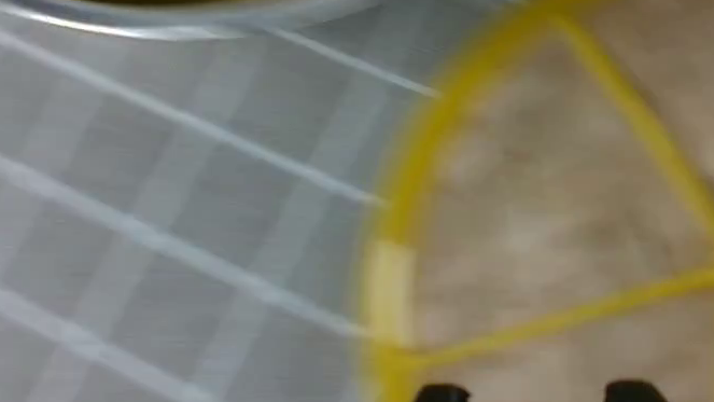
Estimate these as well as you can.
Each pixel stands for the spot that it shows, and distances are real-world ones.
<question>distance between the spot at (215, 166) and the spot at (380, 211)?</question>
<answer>approx. 2.6 inches</answer>
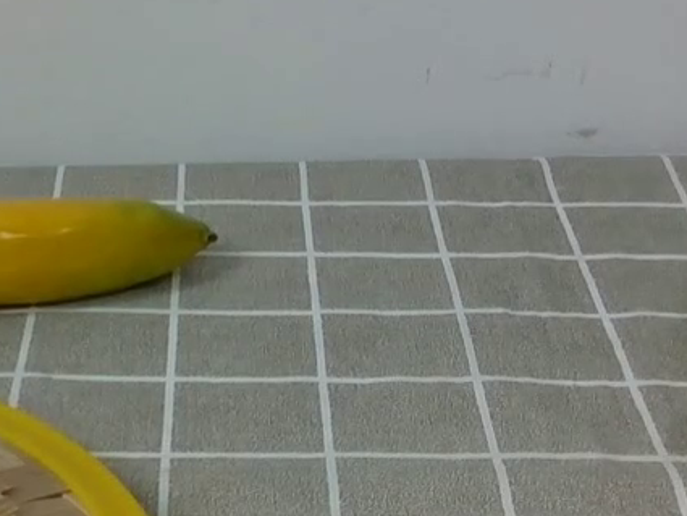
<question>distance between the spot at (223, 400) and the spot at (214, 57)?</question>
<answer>approx. 6.8 inches</answer>
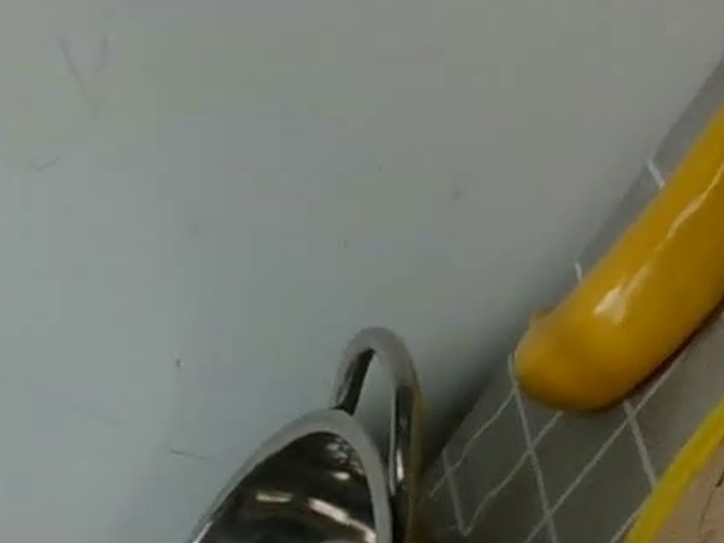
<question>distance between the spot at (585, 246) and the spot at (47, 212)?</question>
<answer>approx. 8.1 inches</answer>
